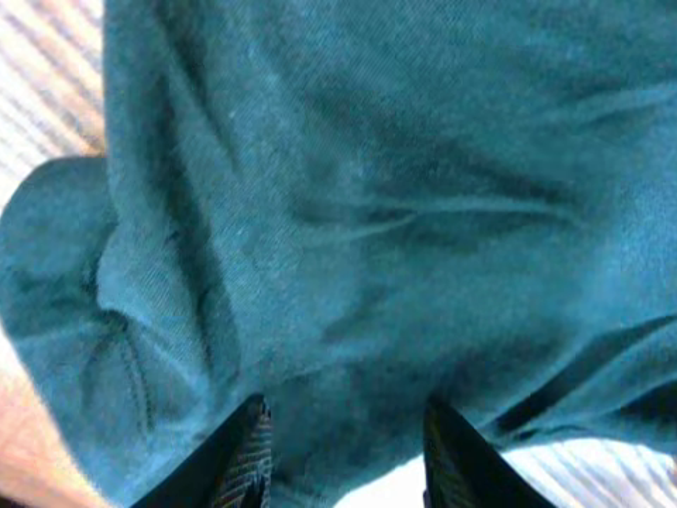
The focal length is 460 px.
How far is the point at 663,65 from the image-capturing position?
3.40 inches

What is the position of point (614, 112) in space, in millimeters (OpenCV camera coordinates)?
(57, -29, 92)

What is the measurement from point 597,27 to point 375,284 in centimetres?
7.1

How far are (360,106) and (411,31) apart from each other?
0.056 ft

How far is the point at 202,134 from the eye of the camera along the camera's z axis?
0.327ft

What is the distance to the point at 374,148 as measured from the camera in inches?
3.92

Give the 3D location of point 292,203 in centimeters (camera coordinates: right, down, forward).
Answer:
(-1.1, -1.2, 10.6)

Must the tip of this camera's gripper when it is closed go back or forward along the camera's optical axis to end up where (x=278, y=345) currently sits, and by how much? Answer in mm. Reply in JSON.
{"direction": "forward", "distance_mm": 30}

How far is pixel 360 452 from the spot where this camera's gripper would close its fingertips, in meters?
0.048

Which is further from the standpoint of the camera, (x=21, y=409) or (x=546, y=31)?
(x=21, y=409)

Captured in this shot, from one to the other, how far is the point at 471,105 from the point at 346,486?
11.4cm

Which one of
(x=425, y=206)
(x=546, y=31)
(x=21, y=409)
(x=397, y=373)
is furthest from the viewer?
(x=21, y=409)

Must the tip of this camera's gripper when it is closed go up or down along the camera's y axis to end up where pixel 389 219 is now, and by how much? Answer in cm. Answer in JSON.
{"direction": "up", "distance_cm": 4.2}

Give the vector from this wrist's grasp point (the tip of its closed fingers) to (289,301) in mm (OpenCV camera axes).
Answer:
(-14, -22, 23)

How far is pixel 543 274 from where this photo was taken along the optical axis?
0.110 m

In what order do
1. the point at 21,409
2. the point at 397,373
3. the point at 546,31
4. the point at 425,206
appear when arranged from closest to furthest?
the point at 546,31 < the point at 425,206 < the point at 397,373 < the point at 21,409

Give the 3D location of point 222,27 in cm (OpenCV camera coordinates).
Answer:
(-2.3, -4.4, 8.9)

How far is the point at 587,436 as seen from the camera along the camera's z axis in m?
0.133

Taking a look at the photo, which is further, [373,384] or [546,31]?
[373,384]

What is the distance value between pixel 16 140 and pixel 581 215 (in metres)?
0.131

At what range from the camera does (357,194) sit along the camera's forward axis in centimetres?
10.5

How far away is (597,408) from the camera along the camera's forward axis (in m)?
0.125

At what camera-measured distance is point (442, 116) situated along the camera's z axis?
9.5cm

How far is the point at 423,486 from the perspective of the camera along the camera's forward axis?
17.3 cm

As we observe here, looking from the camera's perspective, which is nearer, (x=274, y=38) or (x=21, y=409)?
(x=274, y=38)

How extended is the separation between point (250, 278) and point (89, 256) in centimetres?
3.9

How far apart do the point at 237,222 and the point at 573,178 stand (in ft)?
0.252
